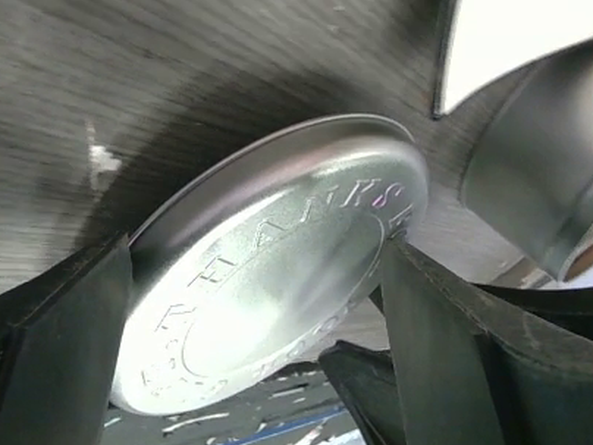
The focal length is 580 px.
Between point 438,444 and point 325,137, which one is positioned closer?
point 438,444

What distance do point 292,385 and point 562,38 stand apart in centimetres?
24.9

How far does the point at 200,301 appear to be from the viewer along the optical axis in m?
0.17

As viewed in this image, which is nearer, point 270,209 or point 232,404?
point 270,209

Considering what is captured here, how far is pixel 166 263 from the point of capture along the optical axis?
146 mm

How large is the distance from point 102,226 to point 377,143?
0.272 ft

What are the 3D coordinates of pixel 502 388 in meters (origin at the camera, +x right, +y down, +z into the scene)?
(0.026, 0.021, 0.077)

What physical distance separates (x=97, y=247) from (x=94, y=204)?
0.03 metres

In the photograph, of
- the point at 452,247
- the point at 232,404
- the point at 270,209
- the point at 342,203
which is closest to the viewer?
the point at 270,209

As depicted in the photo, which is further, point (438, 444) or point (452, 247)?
point (452, 247)

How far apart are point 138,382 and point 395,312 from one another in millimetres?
89

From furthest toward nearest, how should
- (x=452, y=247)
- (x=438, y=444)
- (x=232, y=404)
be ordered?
(x=452, y=247), (x=232, y=404), (x=438, y=444)

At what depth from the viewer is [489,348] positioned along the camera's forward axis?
82mm

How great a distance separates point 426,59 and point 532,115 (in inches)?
3.47

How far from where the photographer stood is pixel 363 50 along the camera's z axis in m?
0.18

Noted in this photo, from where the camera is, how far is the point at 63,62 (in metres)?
0.12

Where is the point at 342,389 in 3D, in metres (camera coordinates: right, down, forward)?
(0.017, 0.061, 0.218)

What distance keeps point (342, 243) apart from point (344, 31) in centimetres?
6.8

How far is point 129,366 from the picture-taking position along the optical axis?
16.8cm

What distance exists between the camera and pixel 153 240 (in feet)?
0.48

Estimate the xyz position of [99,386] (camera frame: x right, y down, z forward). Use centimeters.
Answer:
(-4.1, 3.4, 11.9)

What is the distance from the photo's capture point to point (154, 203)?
170 mm

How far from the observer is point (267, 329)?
20.8 cm
